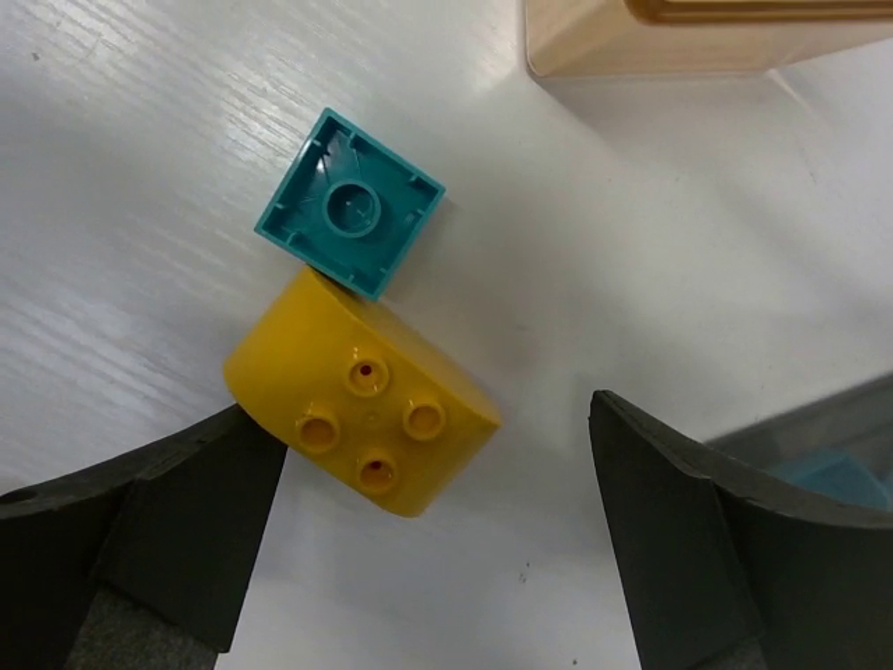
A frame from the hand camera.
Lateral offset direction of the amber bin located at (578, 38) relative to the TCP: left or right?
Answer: Right
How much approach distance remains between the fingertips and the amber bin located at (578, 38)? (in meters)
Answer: 0.034 meters
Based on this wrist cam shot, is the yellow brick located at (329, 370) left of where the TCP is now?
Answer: Yes
